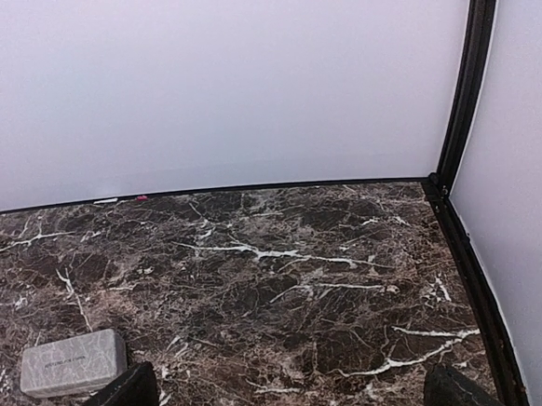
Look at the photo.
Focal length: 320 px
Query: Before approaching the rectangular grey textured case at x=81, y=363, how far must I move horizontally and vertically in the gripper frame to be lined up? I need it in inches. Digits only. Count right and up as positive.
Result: [-10, -8]
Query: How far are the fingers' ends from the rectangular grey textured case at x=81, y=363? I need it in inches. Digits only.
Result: 14
